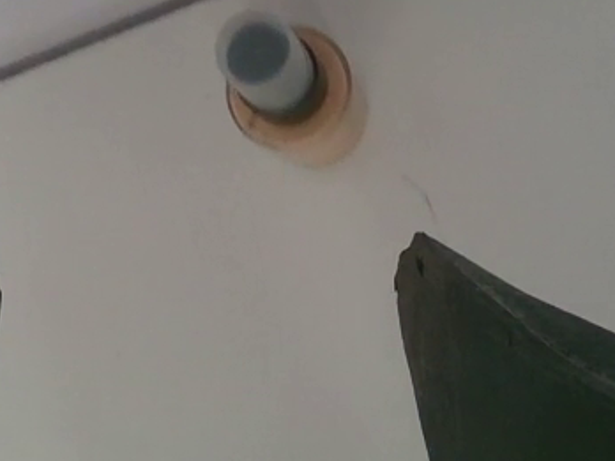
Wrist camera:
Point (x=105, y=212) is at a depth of 276 mm.
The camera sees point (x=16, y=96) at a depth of 282 mm.
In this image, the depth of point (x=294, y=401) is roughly 264 mm.
